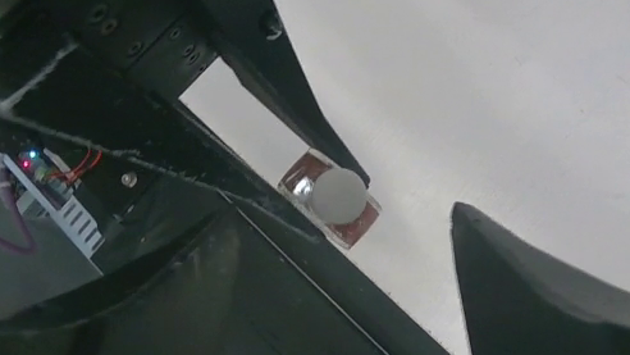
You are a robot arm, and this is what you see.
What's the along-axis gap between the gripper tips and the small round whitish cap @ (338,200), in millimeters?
15 mm
